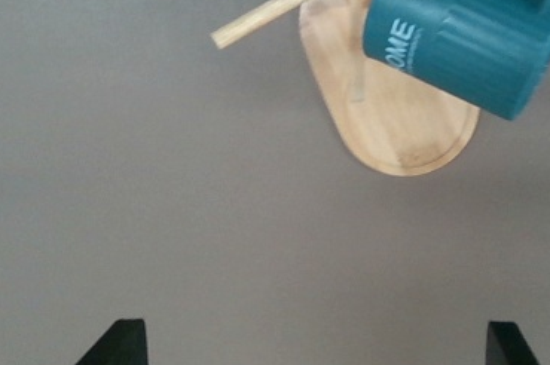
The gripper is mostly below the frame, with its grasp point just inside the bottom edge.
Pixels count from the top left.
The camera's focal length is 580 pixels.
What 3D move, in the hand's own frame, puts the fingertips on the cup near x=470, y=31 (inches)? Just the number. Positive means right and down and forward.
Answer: [2.8, -4.1, 5.7]
